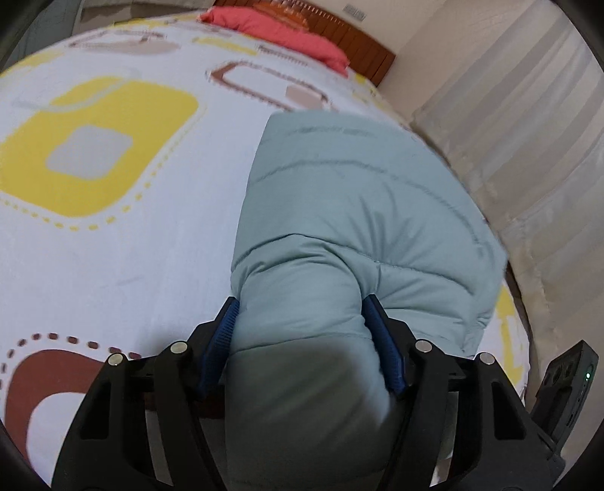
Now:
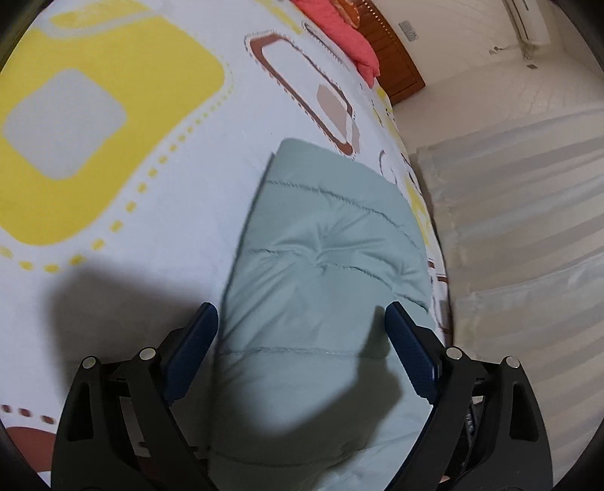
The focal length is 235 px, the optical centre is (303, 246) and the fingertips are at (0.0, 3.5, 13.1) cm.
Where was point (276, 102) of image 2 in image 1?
[248, 108]
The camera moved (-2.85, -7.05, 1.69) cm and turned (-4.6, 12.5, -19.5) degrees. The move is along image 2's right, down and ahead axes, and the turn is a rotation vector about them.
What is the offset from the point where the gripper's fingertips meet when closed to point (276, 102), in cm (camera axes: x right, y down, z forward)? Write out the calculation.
Same point in image 1: (248, 108)
Lens distortion: too large to triangulate
Depth by eye ≈ 20.6 cm
Right of the camera ≈ -2.7 cm
Down from the camera ≈ -14.6 cm
Offset = (right, down, depth) - fingertips = (-2.7, -14.6, 20.6) - (0.0, 3.5, 13.1) = (-2.7, -18.1, 7.5) cm
If I closed now, would that point be between the fingertips? no
